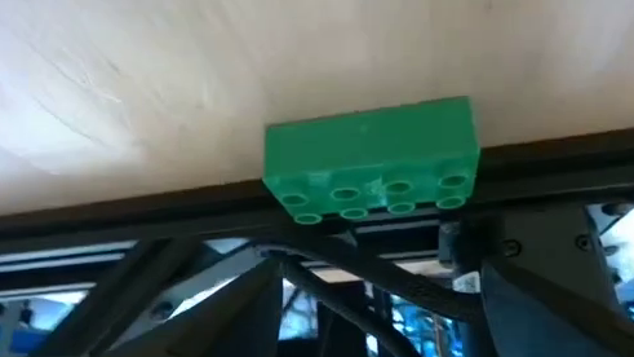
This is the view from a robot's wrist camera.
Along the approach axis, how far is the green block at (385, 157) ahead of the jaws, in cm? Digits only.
1.9
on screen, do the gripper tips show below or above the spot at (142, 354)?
above
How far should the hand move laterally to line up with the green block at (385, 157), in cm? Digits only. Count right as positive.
0.2
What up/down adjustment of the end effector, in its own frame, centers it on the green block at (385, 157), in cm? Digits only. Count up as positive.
2.6
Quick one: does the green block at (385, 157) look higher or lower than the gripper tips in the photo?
higher
